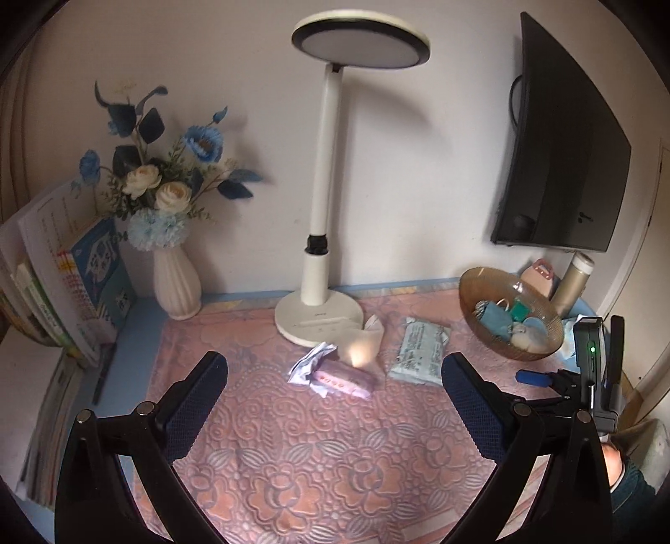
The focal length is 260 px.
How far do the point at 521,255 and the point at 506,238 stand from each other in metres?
0.303

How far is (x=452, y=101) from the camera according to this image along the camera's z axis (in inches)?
14.58

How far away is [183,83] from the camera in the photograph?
0.265 meters

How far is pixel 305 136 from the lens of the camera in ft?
1.228

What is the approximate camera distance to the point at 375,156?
41.9 centimetres

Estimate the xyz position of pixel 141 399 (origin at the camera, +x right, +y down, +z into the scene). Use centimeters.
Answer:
(-28.9, 18.2, 28.0)

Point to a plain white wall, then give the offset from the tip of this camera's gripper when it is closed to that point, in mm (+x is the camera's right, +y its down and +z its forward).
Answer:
[251, 126], offset (-127, -279, 214)

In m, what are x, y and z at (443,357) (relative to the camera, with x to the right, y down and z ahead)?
(0.192, 0.134, 0.400)

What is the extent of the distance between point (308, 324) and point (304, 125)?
1.078 ft

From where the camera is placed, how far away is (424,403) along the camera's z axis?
0.327m

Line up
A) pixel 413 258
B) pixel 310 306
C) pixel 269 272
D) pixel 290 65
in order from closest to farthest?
pixel 290 65
pixel 310 306
pixel 269 272
pixel 413 258

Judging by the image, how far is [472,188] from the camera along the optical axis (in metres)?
0.493

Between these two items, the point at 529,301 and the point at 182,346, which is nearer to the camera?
the point at 182,346

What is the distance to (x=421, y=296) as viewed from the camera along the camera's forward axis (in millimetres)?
537

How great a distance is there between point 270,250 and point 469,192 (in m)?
0.448

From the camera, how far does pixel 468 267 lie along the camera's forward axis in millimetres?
627

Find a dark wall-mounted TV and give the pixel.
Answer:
(560,168)

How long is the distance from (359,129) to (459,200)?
0.911 feet

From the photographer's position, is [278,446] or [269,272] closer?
[278,446]
